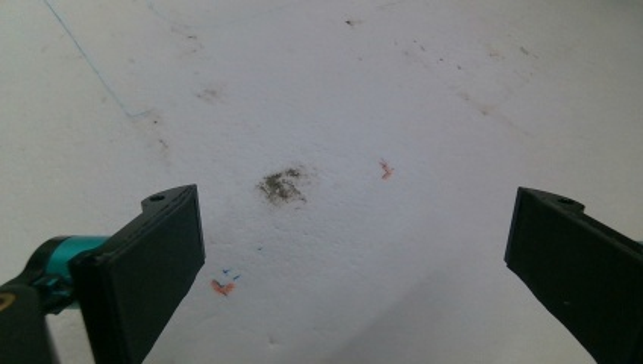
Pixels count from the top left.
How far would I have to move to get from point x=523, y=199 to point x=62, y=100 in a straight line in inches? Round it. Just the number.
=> 8
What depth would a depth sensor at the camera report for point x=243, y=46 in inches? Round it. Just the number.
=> 9
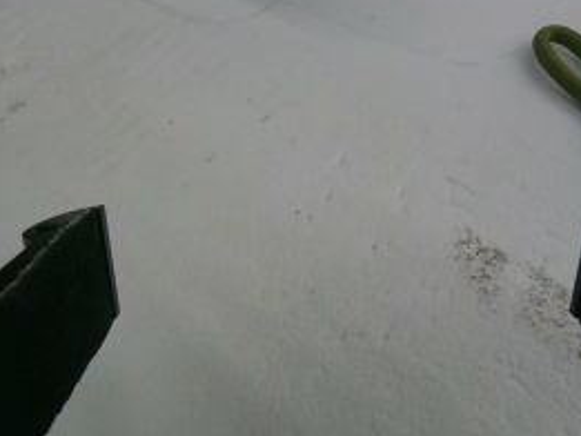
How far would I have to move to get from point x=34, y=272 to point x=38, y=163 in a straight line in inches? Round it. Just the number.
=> 6
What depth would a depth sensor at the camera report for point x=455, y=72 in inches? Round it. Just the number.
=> 9
